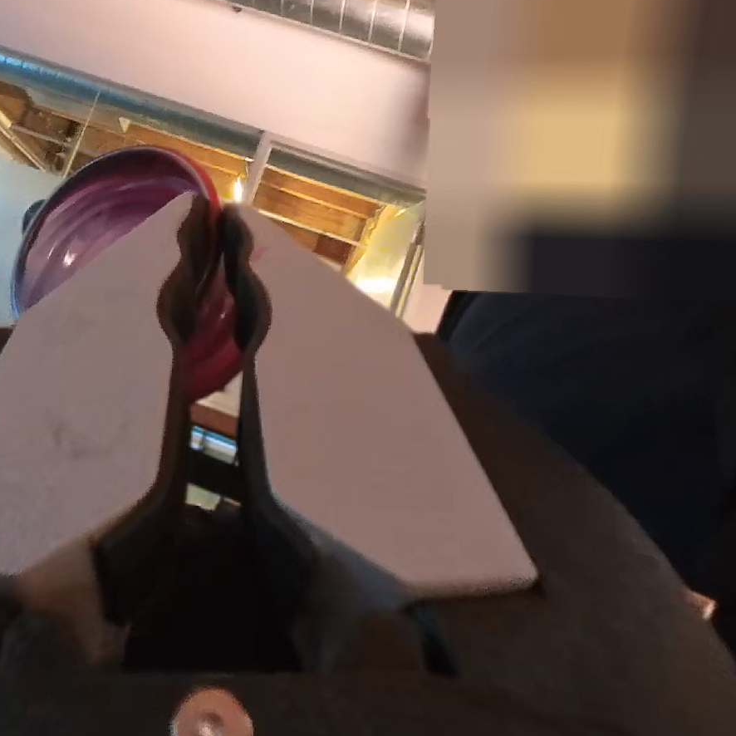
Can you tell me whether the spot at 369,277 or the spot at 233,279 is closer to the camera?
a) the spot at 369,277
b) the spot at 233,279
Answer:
b)
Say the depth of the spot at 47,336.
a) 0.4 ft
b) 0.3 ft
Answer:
b)
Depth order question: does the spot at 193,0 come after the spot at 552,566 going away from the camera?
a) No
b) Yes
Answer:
b)
